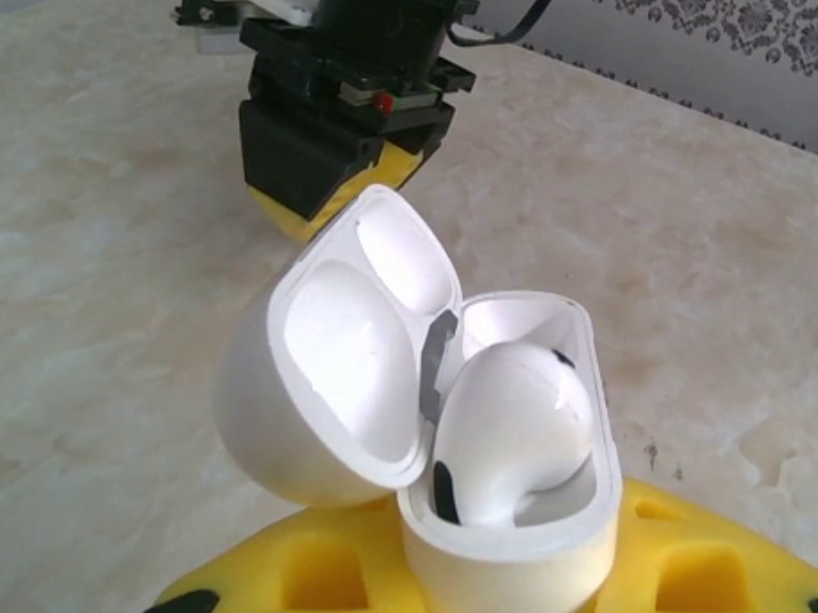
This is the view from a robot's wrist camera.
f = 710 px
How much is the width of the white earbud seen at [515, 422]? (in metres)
Around 0.015 m.
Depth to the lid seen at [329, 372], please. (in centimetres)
Around 6.4 cm.
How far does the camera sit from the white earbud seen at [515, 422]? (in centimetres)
Around 6.4 cm.
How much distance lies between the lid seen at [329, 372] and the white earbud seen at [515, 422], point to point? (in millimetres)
Around 17 mm.
